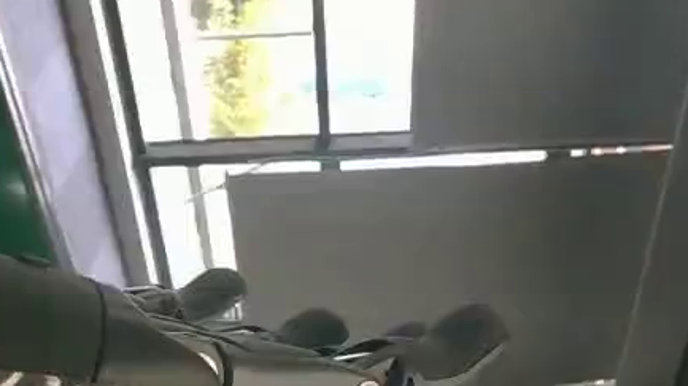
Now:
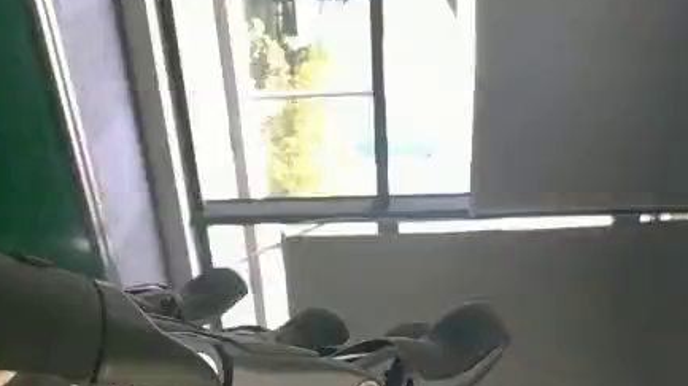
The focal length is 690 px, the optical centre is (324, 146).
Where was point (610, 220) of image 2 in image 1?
[543, 155]
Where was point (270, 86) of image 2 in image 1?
[213, 27]
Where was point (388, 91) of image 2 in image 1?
[329, 30]
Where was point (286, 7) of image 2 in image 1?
out of view
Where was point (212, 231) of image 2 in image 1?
[155, 173]
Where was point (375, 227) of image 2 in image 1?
[317, 166]
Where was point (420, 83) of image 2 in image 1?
[361, 22]
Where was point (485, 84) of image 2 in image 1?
[425, 24]
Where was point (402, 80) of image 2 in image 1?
[344, 19]
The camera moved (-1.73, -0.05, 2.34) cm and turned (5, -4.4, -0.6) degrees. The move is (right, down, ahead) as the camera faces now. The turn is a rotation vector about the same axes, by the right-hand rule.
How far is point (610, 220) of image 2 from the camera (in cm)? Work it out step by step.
Match in image 1: (543, 155)
Lens distortion: small
Without the rotation = (543, 155) rotated by (-5, 4.4, 0.6) degrees = (604, 219)
Disparity in x = 604 − 610 = -6 px, too small to triangulate
Estimated depth ≈ 298.1 cm
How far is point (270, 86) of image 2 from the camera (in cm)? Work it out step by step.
Match in image 1: (213, 27)
Lens distortion: small
Without the rotation = (213, 27) rotated by (-5, 4.4, 0.6) degrees = (269, 88)
Disparity in y = 88 − 86 = 2 px, too small to triangulate
Estimated depth ≈ 312.2 cm
